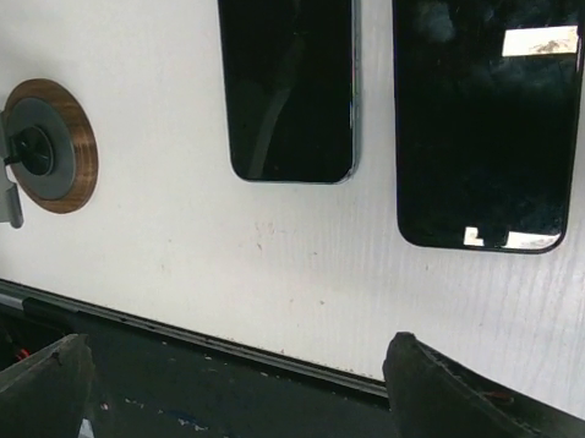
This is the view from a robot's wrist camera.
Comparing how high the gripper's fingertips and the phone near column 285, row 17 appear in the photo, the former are lower.
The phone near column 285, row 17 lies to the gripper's right.
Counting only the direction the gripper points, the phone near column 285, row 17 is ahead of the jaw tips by 17.3cm.
